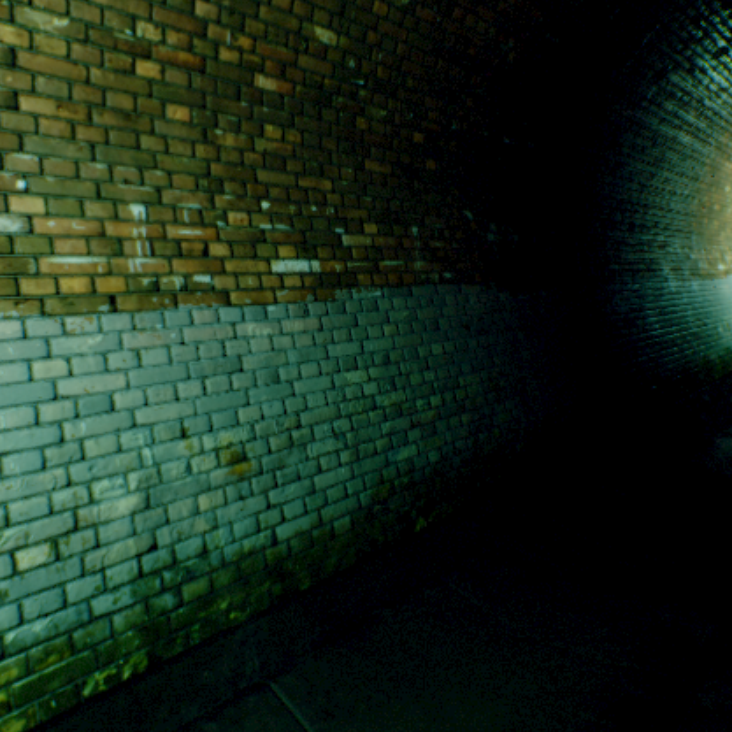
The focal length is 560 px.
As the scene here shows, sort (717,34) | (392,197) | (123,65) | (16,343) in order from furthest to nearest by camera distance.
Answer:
(717,34) > (392,197) > (123,65) > (16,343)

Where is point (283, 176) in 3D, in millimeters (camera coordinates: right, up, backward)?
(-520, 1198, -3429)

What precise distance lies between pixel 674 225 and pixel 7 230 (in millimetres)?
9257

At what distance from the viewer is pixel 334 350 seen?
11.6ft

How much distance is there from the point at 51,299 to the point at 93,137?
834 mm

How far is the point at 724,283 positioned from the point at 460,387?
28.1 ft

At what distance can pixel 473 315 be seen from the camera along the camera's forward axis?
4.67 metres

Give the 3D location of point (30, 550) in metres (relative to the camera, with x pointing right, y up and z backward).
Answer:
(-1.33, -0.72, -2.25)

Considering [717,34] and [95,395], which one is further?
[717,34]

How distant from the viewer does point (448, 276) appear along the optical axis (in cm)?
452

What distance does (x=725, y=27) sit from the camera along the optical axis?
6.31 metres

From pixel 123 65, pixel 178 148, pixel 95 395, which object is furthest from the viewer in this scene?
pixel 178 148

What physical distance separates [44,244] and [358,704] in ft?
8.13

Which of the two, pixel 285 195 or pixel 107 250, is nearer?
pixel 107 250

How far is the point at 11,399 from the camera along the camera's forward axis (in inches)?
89.8

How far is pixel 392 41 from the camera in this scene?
3820mm

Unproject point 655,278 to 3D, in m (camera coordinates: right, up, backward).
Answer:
(4.06, 1.27, -7.92)

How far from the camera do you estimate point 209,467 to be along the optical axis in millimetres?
2831

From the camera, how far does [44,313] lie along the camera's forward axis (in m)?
2.41

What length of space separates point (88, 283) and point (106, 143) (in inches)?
28.4

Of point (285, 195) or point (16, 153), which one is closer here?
point (16, 153)

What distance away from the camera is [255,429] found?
120 inches

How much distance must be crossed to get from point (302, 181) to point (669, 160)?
22.6 ft
